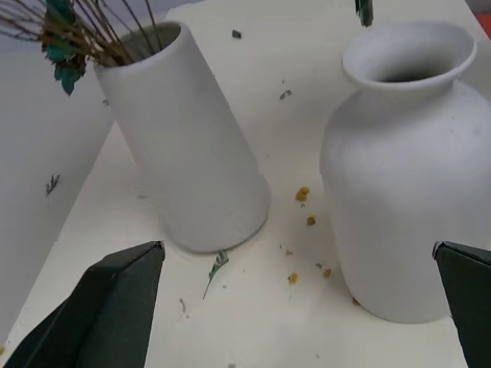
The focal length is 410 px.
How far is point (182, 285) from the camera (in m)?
0.278
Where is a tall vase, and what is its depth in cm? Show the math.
Position in the image: (208, 188)
Edge pixels: (131, 34), (234, 244)
Apparent span = sqrt((234 - 131)**2 + (244 - 34)**2) = 234 px
True span ~ 14.2 cm
Depth = focal length * true span / apparent span = 410 * 14.2 / 234 = 24.9 cm
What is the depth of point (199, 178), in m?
0.244
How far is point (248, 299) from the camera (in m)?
0.257
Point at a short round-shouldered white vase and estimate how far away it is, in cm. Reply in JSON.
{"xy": [416, 154], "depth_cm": 14.7}
